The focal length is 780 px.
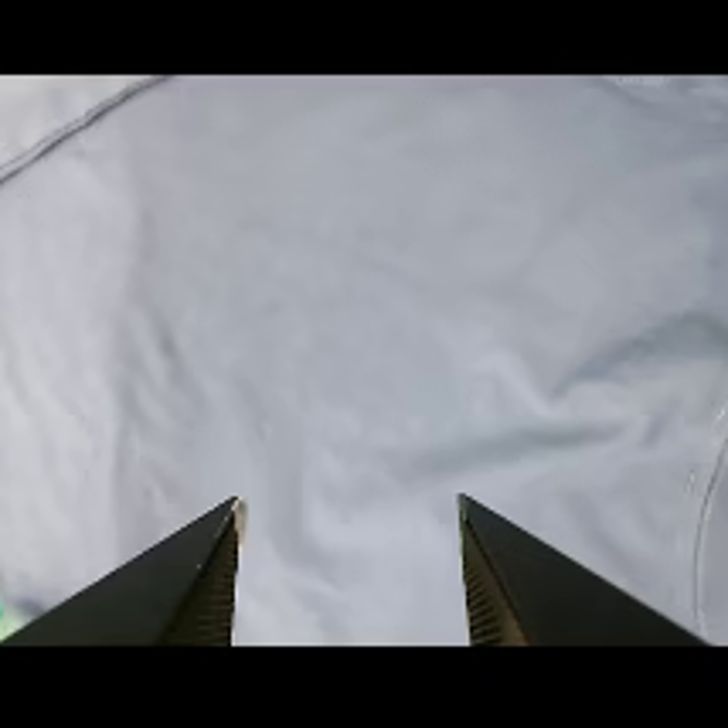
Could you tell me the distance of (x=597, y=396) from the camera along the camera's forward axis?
0.303 meters

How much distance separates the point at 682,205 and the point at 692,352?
0.051m

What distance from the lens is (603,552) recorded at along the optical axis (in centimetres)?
30.9

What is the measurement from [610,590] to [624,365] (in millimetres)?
184

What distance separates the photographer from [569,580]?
0.423 ft

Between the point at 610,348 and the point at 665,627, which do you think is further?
the point at 610,348

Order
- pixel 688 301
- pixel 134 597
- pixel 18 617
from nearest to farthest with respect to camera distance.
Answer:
pixel 134 597 → pixel 688 301 → pixel 18 617

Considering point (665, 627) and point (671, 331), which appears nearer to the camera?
point (665, 627)

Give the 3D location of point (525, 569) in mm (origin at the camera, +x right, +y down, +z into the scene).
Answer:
(28, 36, 136)

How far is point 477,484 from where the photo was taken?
329 mm

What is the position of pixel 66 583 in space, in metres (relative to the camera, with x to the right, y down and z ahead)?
(-0.165, 0.121, 0.416)

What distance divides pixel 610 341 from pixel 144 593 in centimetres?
22.5

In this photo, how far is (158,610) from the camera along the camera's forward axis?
111mm

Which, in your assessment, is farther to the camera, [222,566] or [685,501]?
[685,501]

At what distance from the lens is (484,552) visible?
15.8cm

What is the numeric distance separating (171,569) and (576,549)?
0.740 ft

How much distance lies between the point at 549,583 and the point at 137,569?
6.7 centimetres

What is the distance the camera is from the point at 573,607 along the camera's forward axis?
11.9 centimetres

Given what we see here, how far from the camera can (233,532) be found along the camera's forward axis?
0.150 m

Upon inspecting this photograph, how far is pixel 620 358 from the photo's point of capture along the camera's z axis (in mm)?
297

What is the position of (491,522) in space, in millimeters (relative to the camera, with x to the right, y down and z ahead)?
(26, 32, 159)

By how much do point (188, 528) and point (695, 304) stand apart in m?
0.211

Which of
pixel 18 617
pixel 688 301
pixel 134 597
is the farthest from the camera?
pixel 18 617
